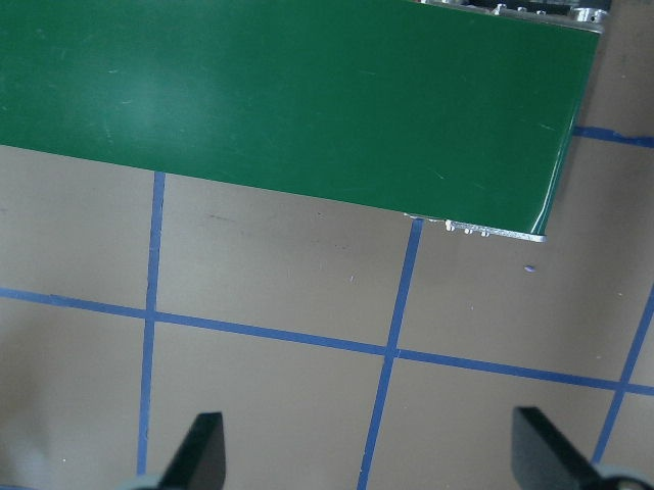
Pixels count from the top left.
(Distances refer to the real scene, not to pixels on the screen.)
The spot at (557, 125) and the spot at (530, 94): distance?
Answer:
Looks like 1.2 inches.
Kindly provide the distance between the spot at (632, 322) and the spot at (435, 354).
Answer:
About 7.4 inches, straight-line.
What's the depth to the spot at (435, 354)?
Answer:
That's 18.3 inches.
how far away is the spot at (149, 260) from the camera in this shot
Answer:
Maybe 17.8 inches.
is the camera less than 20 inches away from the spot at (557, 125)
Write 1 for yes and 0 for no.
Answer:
1
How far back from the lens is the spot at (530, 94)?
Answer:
13.3 inches, roughly.
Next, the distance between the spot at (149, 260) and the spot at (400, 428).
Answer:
The distance is about 11.9 inches.
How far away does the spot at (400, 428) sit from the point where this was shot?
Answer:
19.2 inches.
